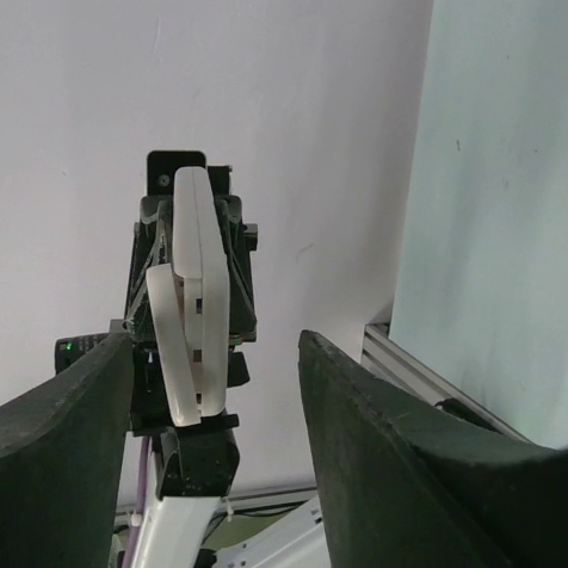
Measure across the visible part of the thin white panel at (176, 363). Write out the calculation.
Actual size ≈ 4.8 cm
Opposite edges: (157, 265), (188, 424)
Size in pixels = sqrt((188 - 157)^2 + (424 - 265)^2) = 162 px
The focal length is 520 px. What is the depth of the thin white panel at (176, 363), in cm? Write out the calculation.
Distance from the camera = focal length * actual size / size in pixels = 520 * 4.8 / 162 = 15.4 cm
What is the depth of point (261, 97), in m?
0.673
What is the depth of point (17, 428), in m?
0.079
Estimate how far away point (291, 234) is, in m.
0.737
